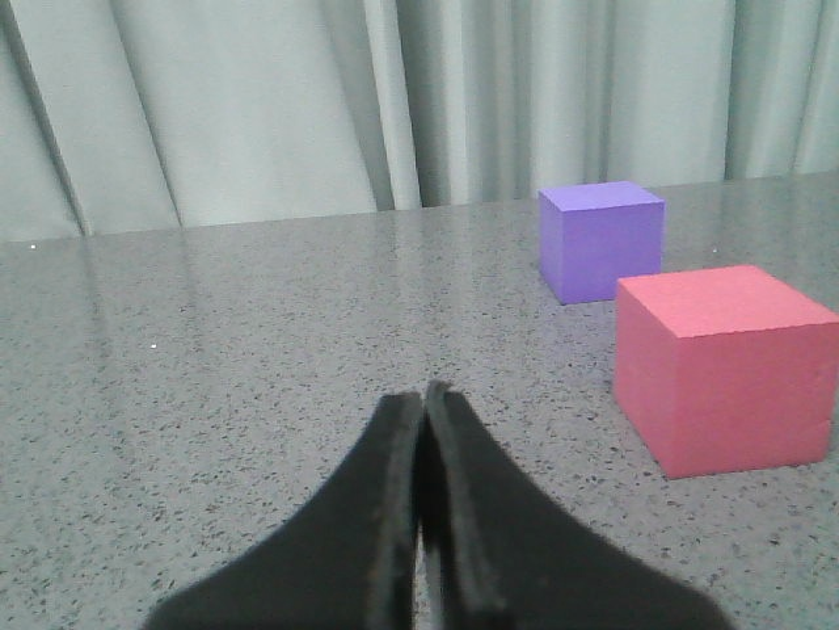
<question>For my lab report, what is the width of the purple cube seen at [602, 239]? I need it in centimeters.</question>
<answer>7.9 centimeters</answer>
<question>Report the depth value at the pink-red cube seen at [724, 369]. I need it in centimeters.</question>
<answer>22.5 centimeters</answer>
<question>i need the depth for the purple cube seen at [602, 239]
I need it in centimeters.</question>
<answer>38.2 centimeters</answer>
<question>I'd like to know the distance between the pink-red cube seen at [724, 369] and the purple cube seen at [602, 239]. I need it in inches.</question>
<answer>6.5 inches</answer>
